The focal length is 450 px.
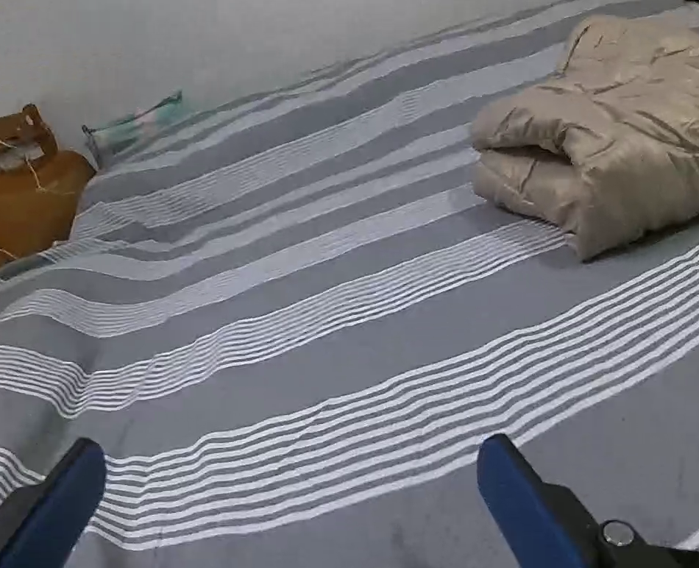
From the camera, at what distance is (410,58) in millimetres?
1075

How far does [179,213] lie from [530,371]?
909mm

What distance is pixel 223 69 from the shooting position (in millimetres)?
1485

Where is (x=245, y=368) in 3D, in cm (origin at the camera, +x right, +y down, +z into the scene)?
(-8.6, 7.0, 36.4)

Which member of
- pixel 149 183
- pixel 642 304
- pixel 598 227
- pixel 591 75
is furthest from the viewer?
pixel 149 183

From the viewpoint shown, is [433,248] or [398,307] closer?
[398,307]

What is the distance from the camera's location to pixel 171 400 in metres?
0.35

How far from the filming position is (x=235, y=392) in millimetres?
333

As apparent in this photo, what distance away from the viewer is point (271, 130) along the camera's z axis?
3.408ft

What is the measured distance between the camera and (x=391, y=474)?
0.700ft

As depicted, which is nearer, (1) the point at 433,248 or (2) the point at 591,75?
(2) the point at 591,75

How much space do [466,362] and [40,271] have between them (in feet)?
2.45

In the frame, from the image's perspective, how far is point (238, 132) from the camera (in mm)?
1043

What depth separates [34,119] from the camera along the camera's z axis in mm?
1375

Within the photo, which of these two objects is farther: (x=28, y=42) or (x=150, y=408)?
(x=28, y=42)

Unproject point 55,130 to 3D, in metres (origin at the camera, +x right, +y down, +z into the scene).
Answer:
(-1.135, -0.630, 1.445)

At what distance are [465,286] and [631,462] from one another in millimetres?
214

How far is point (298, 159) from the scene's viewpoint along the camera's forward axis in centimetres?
99.1

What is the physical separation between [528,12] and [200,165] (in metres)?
1.08

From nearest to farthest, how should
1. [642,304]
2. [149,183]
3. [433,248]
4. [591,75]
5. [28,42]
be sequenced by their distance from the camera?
[642,304]
[591,75]
[433,248]
[149,183]
[28,42]

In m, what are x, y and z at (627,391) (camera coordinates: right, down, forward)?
(0.146, 0.053, 0.199)

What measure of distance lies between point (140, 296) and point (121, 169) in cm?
61.9

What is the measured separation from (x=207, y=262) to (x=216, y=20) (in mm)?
1214
